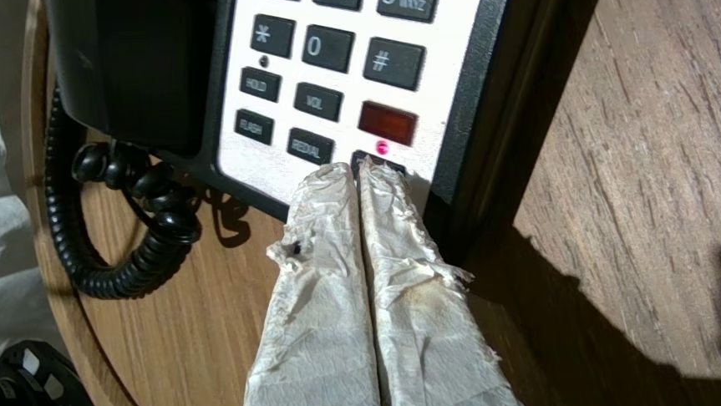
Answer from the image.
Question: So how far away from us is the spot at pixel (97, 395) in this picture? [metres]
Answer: 0.252 metres

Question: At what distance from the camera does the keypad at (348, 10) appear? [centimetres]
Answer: 13.0 centimetres

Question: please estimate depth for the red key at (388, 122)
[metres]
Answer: 0.128 metres

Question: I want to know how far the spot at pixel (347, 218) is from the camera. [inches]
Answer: 4.0 inches

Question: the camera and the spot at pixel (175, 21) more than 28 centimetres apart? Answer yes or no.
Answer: no

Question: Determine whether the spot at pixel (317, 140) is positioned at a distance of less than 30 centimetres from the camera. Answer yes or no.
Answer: yes

